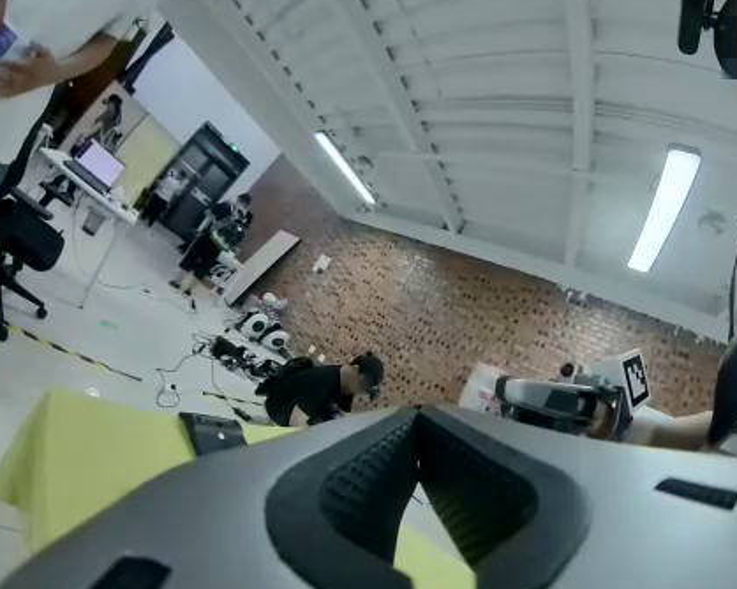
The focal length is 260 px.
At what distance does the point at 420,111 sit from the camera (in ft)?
6.798

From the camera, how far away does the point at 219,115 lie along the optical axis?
6178 mm

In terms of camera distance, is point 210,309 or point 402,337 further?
point 210,309

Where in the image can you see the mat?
(89,452)

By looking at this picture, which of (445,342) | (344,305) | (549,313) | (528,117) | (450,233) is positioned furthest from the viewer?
(344,305)

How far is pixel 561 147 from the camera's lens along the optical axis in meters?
1.498

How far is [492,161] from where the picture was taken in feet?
6.681

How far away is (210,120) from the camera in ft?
20.089

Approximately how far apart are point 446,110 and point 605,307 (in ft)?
7.790

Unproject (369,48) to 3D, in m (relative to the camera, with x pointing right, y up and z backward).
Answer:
(-0.067, 1.865, -1.573)

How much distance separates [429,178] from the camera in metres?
2.614

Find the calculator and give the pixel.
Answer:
(214, 432)

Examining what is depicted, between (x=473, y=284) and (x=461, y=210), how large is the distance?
99.3cm

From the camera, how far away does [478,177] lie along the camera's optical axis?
238.0 centimetres

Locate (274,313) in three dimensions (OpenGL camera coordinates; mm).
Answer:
(-1532, -308, -4325)

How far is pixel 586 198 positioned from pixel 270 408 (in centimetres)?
293.0

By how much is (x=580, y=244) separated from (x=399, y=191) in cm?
246.1

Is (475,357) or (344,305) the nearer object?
(475,357)

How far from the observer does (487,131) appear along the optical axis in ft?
5.978
